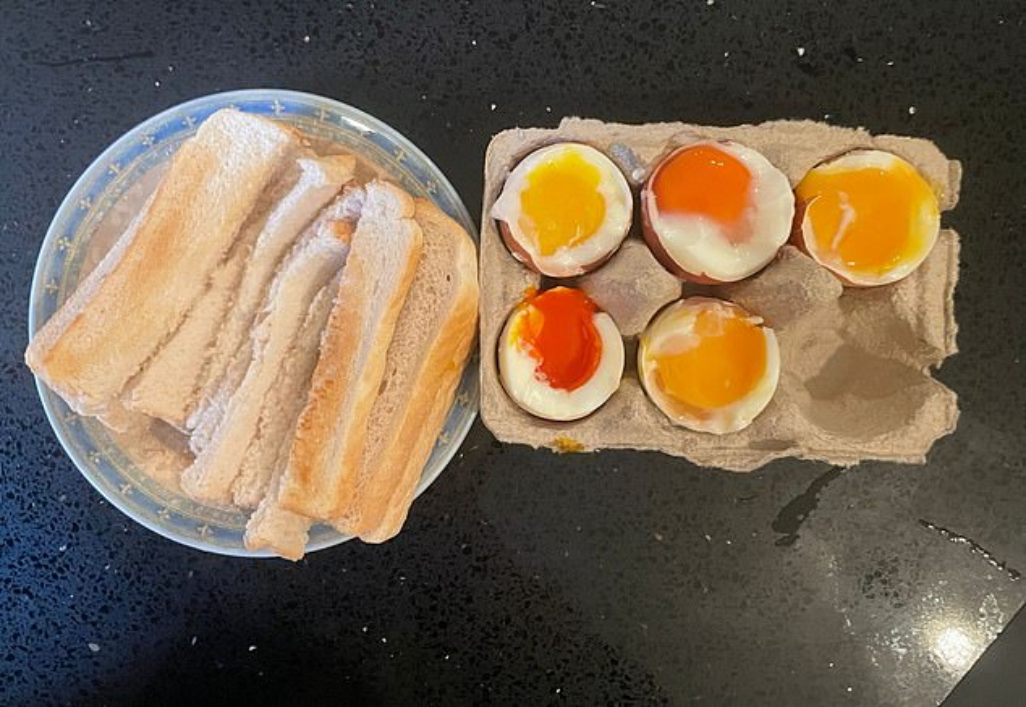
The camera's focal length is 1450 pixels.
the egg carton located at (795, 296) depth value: 44 cm
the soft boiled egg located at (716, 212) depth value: 44 cm
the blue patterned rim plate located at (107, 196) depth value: 49 cm
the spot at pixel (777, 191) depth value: 44 cm
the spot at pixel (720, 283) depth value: 45 cm
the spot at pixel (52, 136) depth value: 52 cm
